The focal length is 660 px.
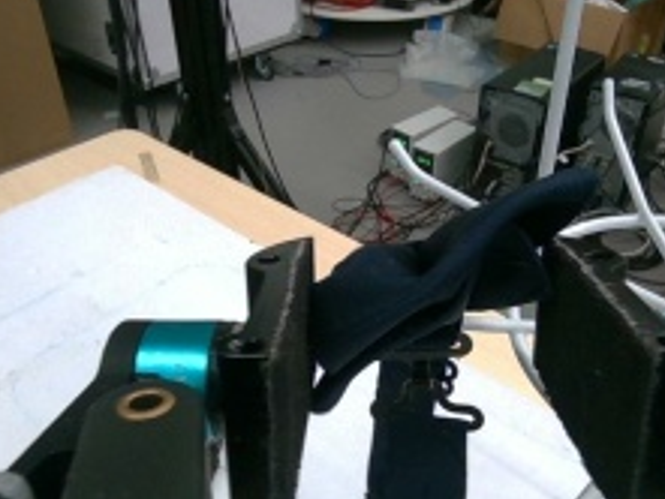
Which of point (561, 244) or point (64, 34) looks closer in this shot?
point (561, 244)

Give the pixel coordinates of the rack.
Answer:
[642,229]

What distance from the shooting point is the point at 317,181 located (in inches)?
75.32

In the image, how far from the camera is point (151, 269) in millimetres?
505

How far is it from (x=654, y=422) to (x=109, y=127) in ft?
7.291

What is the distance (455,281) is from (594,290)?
0.063 feet

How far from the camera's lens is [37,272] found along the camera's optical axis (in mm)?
504

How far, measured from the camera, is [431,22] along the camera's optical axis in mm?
2846

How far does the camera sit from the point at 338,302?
4.08 inches

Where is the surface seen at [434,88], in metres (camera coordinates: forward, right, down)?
(2.450, 0.385, -0.602)

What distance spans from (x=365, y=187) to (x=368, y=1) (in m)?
1.283

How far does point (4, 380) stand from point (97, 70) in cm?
212.6

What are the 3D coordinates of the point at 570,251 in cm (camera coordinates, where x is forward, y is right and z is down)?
(10.1, 3.7, 0.0)

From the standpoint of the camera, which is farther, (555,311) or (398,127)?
(398,127)

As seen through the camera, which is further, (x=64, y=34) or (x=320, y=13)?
(x=320, y=13)

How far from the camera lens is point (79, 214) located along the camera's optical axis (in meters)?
0.568

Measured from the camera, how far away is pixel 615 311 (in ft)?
0.271

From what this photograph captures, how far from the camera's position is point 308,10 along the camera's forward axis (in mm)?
2743

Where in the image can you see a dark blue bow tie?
(431,299)
